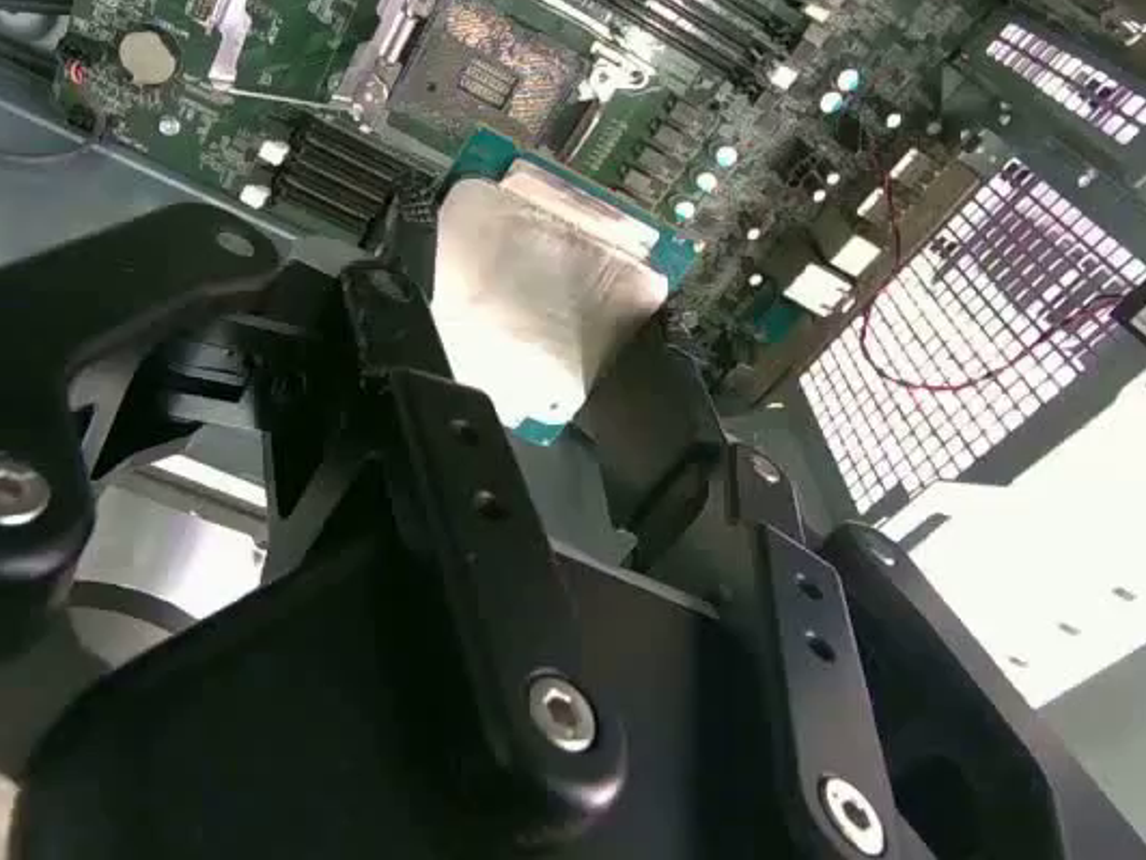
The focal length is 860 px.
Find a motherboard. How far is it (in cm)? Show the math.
Location: (716, 18)
Edge pixels: (61, 103), (946, 103)
Span in pixels = 946 - 61 = 885 px
Real span ~ 33.2 cm
Depth = focal length * real span / span in pixels = 860 * 33.2 / 885 = 32.3 cm
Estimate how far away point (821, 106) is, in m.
0.31
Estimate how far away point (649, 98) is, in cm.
31.7
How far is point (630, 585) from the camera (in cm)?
8.9
